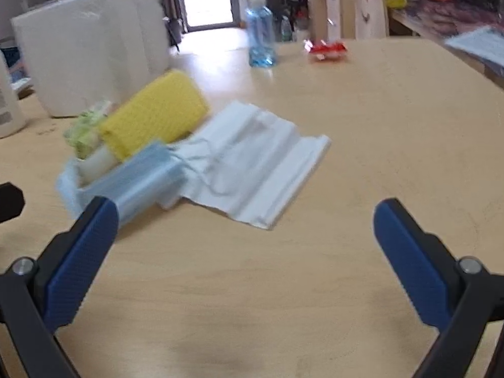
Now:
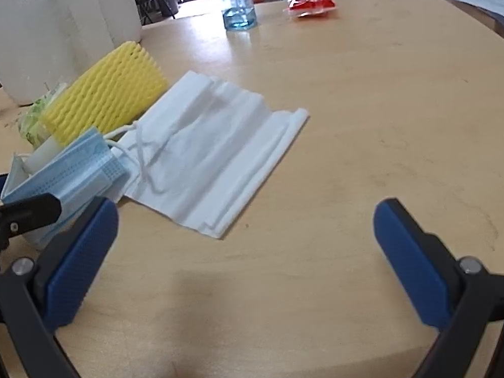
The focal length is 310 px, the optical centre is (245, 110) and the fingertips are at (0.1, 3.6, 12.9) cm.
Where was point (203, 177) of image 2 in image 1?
[252, 182]
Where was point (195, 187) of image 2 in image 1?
[247, 190]
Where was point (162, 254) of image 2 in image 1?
[219, 242]
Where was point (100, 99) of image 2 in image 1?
[156, 117]
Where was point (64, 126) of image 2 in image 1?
[123, 138]
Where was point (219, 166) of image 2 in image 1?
[264, 175]
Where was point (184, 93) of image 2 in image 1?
[233, 117]
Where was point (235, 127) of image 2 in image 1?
[275, 146]
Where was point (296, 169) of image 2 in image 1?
[325, 181]
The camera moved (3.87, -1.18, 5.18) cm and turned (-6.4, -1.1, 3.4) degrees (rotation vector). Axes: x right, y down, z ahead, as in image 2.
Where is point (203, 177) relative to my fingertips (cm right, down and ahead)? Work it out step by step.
Same point in image 1: (252, 182)
Lens distortion: small
With the camera's turn undone = (252, 182) rotated by (6.4, 1.1, -3.4) degrees = (261, 146)
Disparity in x = 261 − 203 = 58 px
Pixels from centre = 261 − 245 = 16 px
Depth = (focal length × move right − pixels from centre × move ahead) ÷ disparity = (310 × 3.87 − 16 × 5.18) ÷ 58 = (1199.7 − 82.88) ÷ 58 = 1116.82 ÷ 58 = 19.3 cm
Right of the camera = (x − centre x) × depth ÷ focal length = (203 − 245) × 19.3 ÷ 310 = -2.6 cm
Down from the camera = (y − centre y) × depth ÷ focal length = (177 − 110) × 19.3 ÷ 310 = 4.2 cm
From the fingertips = (right, down, depth) − fingertips = (-2.6, 4.2, 19.3) − (0.1, 3.6, 12.9) = (-2.7, 0.6, 6.4) cm
Between the fingers? no
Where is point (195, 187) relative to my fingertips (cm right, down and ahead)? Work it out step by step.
Same point in image 1: (247, 190)
Lens distortion: small
With the camera's turn undone = (247, 190) rotated by (6.4, 1.1, -3.4) degrees = (256, 154)
Disparity in x = 256 − 195 = 61 px
Pixels from centre = 256 − 245 = 11 px
Depth = (focal length × move right − pixels from centre × move ahead) ÷ disparity = (310 × 3.87 − 11 × 5.18) ÷ 61 = (1199.7 − 56.98) ÷ 61 = 1142.72 ÷ 61 = 18.7 cm
Right of the camera ≈ -3.1 cm
Down from the camera ≈ 4.8 cm
From the fingertips = (right, down, depth) − fingertips = (-3.1, 4.8, 18.7) − (0.1, 3.6, 12.9) = (-3.2, 1.2, 5.8) cm
Between the fingers? no
